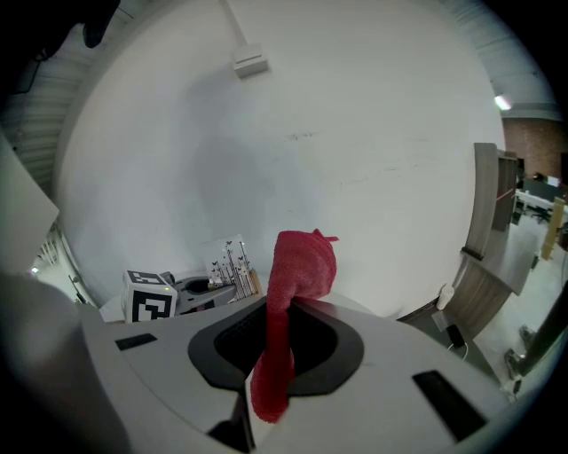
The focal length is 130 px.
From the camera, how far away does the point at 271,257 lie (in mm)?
421

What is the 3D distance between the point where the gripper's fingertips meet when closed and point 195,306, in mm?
164

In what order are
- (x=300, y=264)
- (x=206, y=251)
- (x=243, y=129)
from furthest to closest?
1. (x=243, y=129)
2. (x=206, y=251)
3. (x=300, y=264)

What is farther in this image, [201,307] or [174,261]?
[174,261]

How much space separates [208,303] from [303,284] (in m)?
0.188

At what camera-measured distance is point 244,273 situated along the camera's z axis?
0.273 m

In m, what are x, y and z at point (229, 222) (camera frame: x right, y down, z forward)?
(-0.161, -0.021, 0.382)

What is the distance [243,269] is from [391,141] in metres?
0.518

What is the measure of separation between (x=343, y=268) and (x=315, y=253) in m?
0.388

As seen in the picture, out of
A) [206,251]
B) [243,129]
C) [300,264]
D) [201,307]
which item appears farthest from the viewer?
[243,129]

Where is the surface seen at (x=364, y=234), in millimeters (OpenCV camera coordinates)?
(254, 17, 385)

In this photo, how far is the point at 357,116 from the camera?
0.265 m

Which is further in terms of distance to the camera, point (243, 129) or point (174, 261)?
point (174, 261)

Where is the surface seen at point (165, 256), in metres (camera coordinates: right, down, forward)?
(-0.483, 0.113, 0.438)

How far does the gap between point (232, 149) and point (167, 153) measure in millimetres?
224

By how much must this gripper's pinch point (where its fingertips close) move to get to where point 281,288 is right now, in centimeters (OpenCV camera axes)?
(0.6, -1.0, -1.4)

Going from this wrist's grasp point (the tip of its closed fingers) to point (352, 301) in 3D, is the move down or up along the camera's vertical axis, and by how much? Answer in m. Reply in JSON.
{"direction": "down", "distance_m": 0.254}

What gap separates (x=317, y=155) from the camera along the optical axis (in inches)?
12.27

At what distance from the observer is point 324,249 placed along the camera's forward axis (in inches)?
4.38

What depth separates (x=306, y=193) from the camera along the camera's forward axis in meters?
0.349

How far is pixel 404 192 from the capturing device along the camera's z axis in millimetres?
330

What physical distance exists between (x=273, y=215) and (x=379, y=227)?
1.096ft

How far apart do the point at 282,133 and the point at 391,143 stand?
311 millimetres

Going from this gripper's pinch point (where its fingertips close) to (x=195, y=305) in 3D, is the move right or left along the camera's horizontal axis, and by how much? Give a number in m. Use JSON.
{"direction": "left", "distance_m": 0.133}

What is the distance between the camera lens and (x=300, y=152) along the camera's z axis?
31.1 centimetres

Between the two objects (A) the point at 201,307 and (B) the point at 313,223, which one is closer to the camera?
(A) the point at 201,307

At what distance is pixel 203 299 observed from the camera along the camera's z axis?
0.618ft
